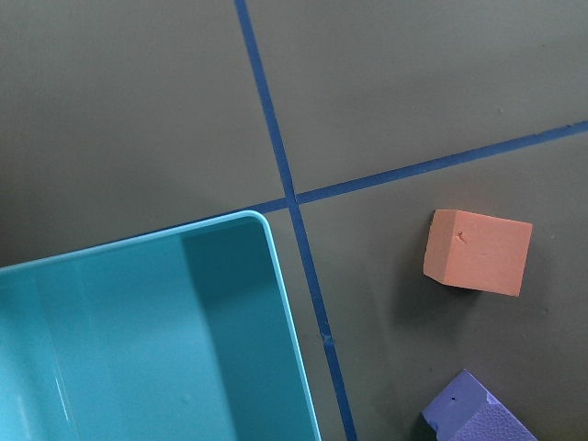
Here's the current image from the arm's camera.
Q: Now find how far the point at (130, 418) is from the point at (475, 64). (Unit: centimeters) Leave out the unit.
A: 45.9
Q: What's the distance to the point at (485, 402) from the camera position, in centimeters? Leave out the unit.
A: 34.9
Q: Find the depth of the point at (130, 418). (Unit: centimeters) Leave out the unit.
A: 40.3
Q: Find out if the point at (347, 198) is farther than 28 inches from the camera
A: No
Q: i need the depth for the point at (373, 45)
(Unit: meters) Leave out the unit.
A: 0.388
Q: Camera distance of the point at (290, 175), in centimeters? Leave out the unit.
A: 39.4
